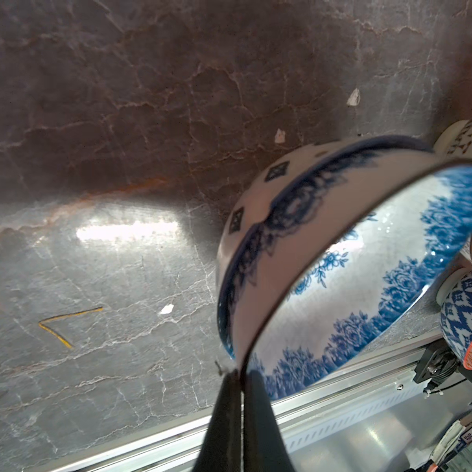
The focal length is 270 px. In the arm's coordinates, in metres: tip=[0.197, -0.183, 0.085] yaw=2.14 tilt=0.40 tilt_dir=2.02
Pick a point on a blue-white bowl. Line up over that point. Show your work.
Blue-white bowl: pixel (337, 266)
Going straight down, the gripper lands at: (192, 264)
Gap right in the image ≈ 0.078 m
Gap up in the image ≈ -0.001 m
Image right, in the arm's axes = (cos(yaw), sin(yaw)) = (cos(2.14), sin(2.14)) = (-0.539, 0.842)
Image up, in the arm's axes = (-sin(yaw), cos(yaw)) = (-0.842, -0.539)
Move = gap right × image right + gap up × image up = 0.078 × (-0.539, 0.842) + (-0.001) × (-0.842, -0.539) = (-0.041, 0.066) m
Goal = tip + move = (0.197, -0.183) + (-0.041, 0.066) = (0.156, -0.117) m
Distance to move = √((-0.041)² + 0.066²) = 0.078 m
Lined up to begin with (within 0.02 m)? 0.078 ≥ 0.02, so no
